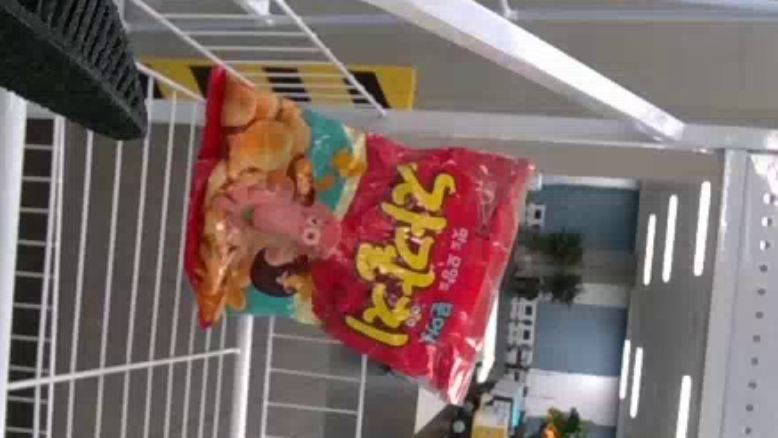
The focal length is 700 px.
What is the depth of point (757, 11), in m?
1.249
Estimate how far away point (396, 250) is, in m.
0.449
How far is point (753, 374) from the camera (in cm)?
47.8
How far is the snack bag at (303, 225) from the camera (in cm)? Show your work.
Real span ≈ 21.1 cm
Edges: (193, 192), (498, 285)
Span in the image = sqrt((498 - 193)^2 + (285 - 192)^2) = 319 px
Depth = focal length * real span / span in the image = 700 * 21.1 / 319 = 46.3 cm
